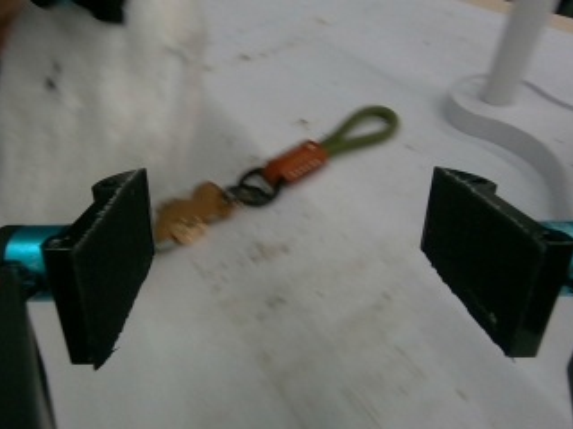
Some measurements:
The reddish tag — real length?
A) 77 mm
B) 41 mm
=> B
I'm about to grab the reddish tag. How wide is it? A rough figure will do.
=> 19 mm
